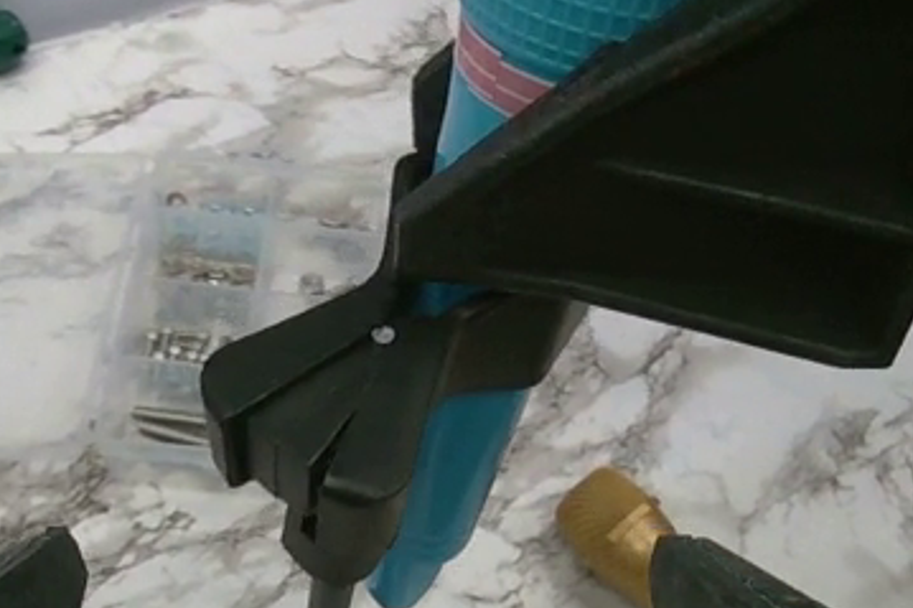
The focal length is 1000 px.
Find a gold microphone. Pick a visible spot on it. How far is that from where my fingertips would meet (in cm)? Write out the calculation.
Where the fingertips would meet: at (370, 565), depth ~ 14.9 cm
Gold microphone: at (614, 522), depth ~ 47.3 cm
Forward = object depth - fingertip depth = 47.3 - 14.9 = 32.4 cm
Right of the fingertips ~ 10.1 cm
Down from the fingertips ~ 2.1 cm
Total distance = sqrt(forward**2 + right**2 + down**2) = sqrt(32.4**2 + 10.1**2 + 2.1**2) = 34.0 cm
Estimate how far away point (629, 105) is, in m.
0.142
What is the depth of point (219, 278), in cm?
56.2
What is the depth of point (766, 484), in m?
0.552
